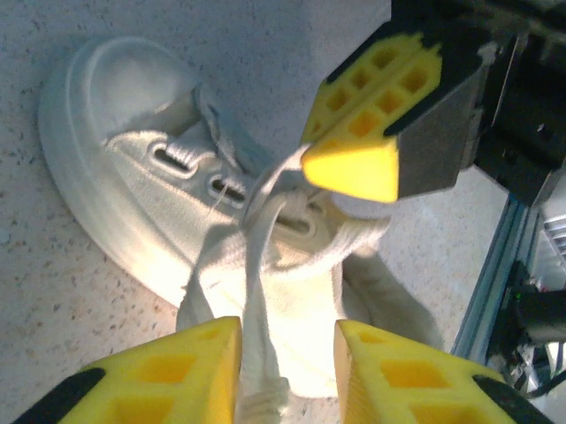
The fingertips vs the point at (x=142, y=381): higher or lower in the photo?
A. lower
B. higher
B
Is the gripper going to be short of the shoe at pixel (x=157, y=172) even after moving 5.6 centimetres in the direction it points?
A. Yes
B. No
A
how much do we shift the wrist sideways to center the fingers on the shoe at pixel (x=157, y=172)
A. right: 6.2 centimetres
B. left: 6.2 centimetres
B
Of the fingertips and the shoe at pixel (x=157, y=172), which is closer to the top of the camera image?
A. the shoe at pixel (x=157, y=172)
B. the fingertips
A
